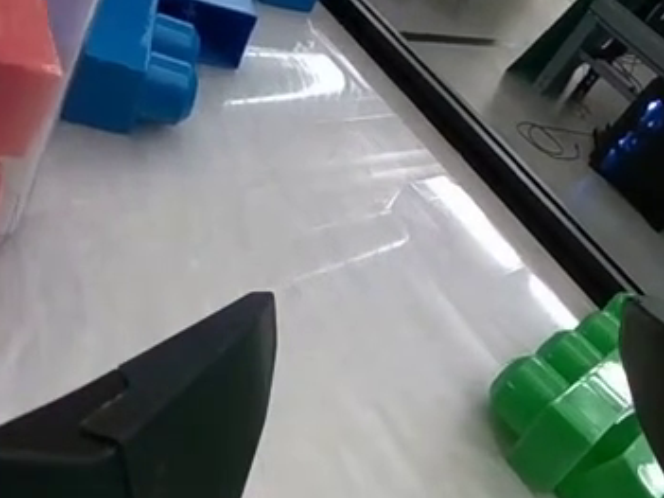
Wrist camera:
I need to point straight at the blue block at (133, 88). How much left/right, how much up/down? 11.1 cm to the left and 2.0 cm up, roughly.
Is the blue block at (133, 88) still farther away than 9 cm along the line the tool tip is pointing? Yes.
